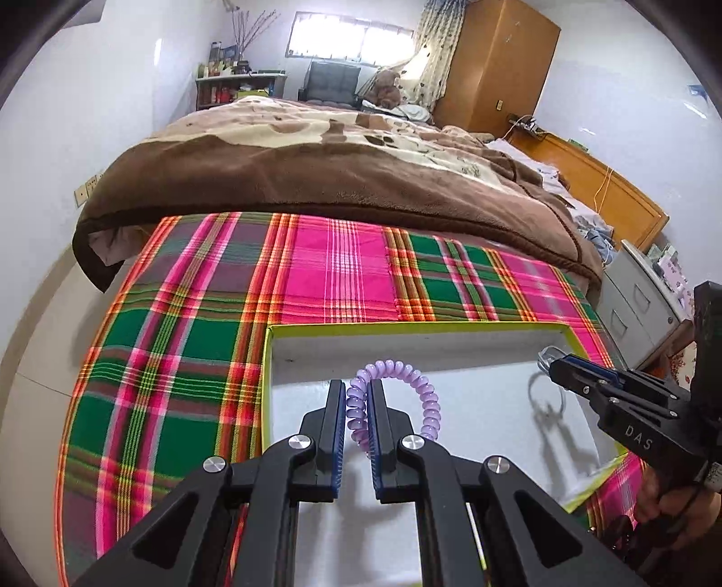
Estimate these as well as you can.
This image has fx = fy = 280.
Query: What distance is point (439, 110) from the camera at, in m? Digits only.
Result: 2.026
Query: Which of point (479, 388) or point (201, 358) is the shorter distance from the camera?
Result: point (201, 358)
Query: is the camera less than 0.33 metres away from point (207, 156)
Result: no
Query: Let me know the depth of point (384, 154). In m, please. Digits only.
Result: 0.710
